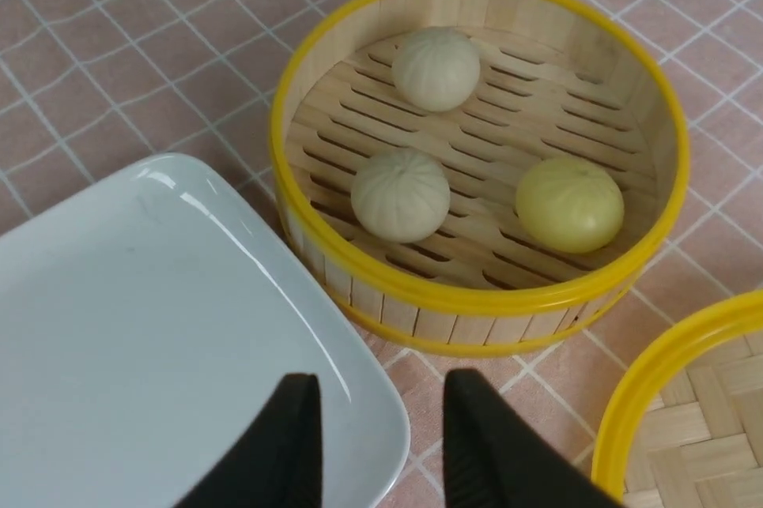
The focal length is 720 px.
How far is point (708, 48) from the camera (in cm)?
51.0
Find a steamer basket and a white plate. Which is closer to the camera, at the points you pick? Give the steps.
Steamer basket: pixel (470, 295), depth ≈ 33.5 cm
White plate: pixel (55, 381), depth ≈ 37.6 cm
Compare the depths: 33.5 < 37.6
Closer to the camera: steamer basket
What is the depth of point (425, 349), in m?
0.386
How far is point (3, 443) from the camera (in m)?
0.360
